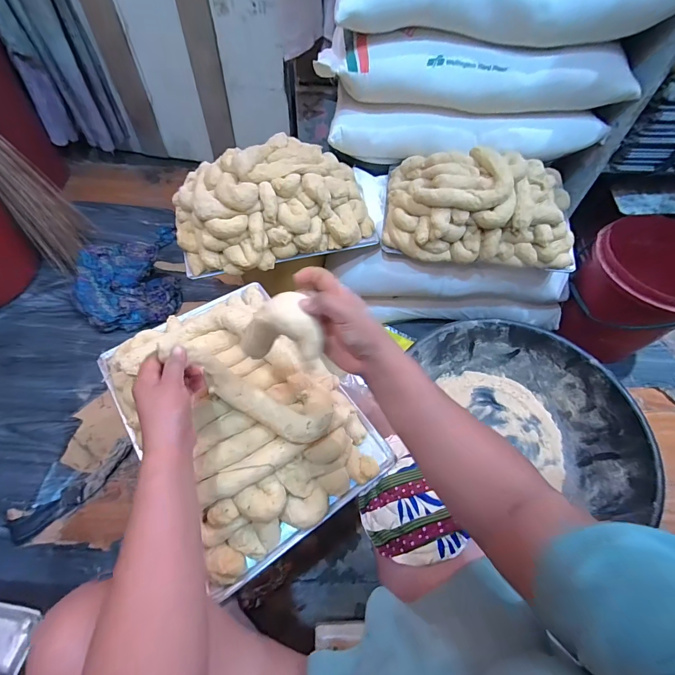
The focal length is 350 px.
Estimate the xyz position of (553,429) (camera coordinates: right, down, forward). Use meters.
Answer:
(0.552, 0.234, 0.892)

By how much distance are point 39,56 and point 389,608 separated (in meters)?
1.667

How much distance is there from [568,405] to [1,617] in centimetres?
111.6

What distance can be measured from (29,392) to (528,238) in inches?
51.06

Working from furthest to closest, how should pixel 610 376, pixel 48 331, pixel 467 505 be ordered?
1. pixel 48 331
2. pixel 610 376
3. pixel 467 505

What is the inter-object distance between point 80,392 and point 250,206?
686 millimetres

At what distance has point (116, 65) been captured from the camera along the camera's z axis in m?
1.165

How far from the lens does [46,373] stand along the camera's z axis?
37.25 inches

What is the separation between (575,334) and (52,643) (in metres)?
1.216

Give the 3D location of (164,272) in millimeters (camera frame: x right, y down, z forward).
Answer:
(-562, -210, 1135)

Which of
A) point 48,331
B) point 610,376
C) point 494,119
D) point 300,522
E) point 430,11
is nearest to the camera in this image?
point 300,522

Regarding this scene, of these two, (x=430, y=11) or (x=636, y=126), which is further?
(x=636, y=126)

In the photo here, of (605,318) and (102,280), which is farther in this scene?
(102,280)

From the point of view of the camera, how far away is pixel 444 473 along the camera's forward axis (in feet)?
1.230

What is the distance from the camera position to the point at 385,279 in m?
0.899

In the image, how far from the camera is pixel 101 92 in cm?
121.8

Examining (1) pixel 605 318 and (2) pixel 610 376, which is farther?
(1) pixel 605 318

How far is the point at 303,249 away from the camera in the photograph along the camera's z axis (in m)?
0.796

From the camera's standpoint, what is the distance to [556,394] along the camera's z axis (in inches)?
35.48

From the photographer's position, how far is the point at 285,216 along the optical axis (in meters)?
0.769

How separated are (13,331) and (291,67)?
115.4cm

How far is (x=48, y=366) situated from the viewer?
955 millimetres

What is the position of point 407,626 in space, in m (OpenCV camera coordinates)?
(0.071, 0.293, 0.354)
